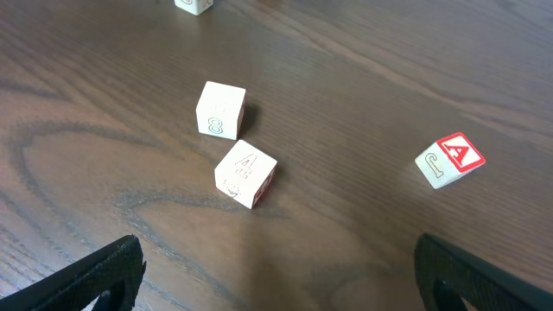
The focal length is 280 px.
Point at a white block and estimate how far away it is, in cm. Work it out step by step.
Location: (219, 109)
Edge pixels: (214, 135), (225, 85)
Size in pixels = sqrt((225 - 214)^2 + (135 - 85)^2) = 51 px
Actual size: about 3.8 cm
Distance = focal length * actual size / size in pixels = 280 * 3.8 / 51 = 20.9 cm
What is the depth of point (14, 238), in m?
0.167
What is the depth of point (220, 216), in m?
0.191
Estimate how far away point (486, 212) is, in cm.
22.1
